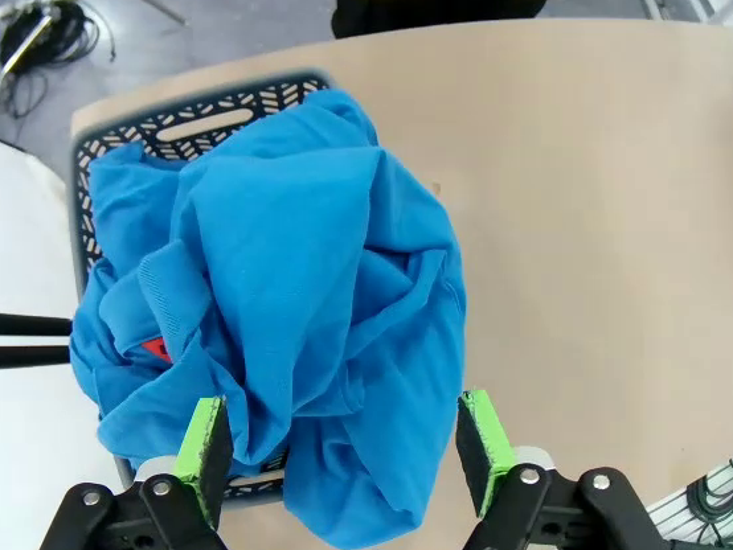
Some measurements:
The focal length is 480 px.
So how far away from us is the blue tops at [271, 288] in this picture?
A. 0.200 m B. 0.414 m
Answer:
A. 0.200 m
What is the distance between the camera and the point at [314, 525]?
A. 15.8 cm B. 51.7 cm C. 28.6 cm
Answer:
C. 28.6 cm
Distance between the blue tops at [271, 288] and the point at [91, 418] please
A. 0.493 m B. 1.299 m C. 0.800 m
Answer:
C. 0.800 m
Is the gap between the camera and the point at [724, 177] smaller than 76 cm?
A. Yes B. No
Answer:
A. Yes
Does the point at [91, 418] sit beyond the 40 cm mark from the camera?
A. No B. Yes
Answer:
B. Yes
